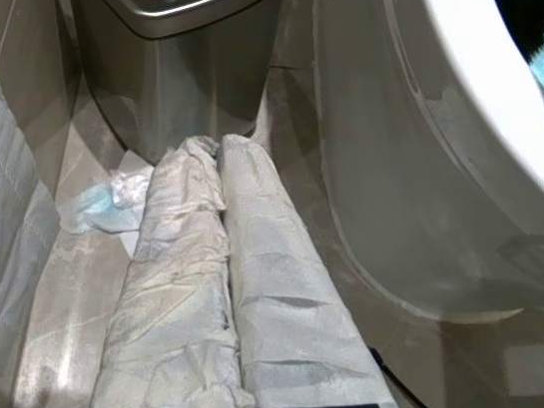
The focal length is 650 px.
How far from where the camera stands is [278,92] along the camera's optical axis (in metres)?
0.918

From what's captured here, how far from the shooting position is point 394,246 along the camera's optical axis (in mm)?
761

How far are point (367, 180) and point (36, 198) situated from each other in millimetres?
466

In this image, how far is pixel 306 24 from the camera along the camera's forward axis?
38.41 inches

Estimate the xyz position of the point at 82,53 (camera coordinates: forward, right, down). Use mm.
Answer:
(750, -231, -184)

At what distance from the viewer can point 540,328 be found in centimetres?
83.7

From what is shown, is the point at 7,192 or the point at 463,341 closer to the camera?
the point at 7,192

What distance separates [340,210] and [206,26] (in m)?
0.330

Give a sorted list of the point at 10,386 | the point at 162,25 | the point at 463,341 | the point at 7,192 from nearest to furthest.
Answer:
1. the point at 7,192
2. the point at 162,25
3. the point at 10,386
4. the point at 463,341

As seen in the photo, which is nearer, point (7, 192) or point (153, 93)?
point (7, 192)

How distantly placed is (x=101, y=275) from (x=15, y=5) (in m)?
0.334

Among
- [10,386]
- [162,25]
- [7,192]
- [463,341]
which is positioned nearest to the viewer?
[7,192]

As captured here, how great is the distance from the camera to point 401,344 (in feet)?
2.605

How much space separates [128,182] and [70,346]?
0.220 meters

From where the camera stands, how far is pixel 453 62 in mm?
419

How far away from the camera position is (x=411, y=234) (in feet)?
2.365

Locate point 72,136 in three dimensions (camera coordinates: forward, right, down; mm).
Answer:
(839, -272, -93)

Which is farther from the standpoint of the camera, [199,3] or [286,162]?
[286,162]

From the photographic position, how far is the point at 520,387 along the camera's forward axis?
799mm

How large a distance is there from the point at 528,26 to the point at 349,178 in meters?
0.245

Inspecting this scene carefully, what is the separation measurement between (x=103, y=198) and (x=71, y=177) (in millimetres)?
58

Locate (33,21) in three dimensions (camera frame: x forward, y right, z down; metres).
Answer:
(0.628, -0.246, -0.190)

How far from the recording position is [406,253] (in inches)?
29.60
